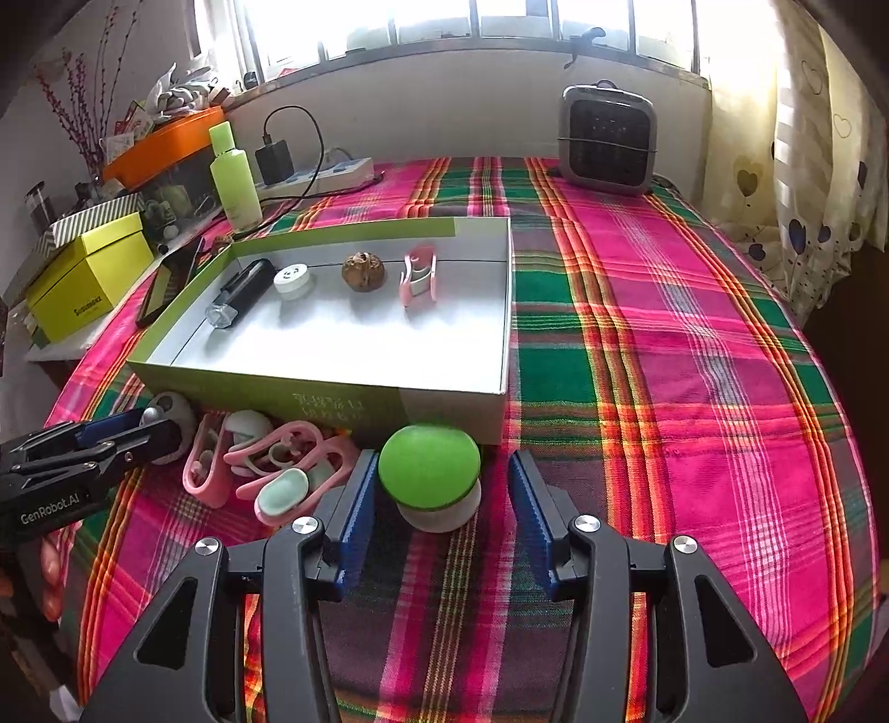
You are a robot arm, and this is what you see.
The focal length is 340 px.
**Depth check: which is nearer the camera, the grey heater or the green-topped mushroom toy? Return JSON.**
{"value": "green-topped mushroom toy"}

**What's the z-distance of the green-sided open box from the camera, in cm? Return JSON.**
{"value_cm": 13.3}

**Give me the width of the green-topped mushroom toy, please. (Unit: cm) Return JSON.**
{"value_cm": 3.2}

